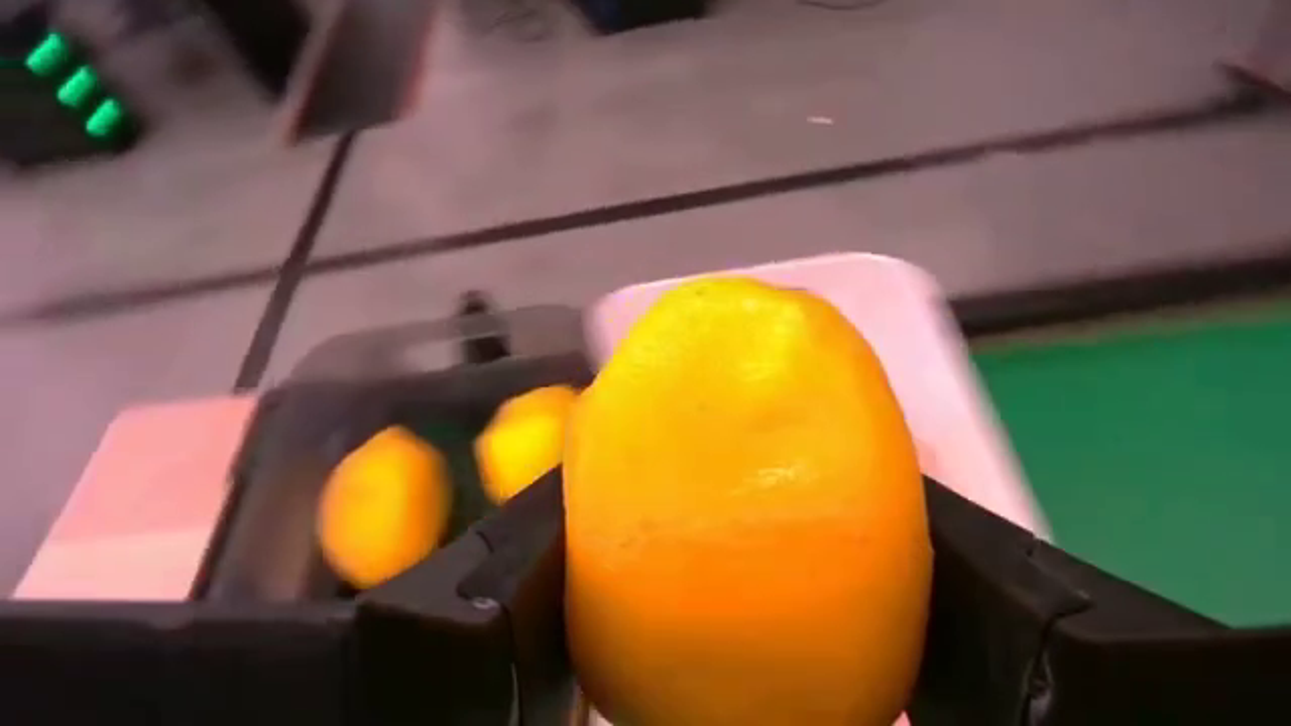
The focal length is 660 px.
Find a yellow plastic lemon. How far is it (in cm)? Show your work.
Location: (745, 503)
Opposite edges: (565, 501), (924, 501)
Span in pixels = 924 - 565 = 359 px
Real span ≈ 4.3 cm
Distance = focal length · real span / span in pixels = 660 · 4.3 / 359 = 7.9 cm
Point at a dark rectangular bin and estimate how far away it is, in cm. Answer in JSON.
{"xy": [303, 464], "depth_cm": 31.5}
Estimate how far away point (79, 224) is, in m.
2.233
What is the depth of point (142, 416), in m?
0.407
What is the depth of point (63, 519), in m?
0.369
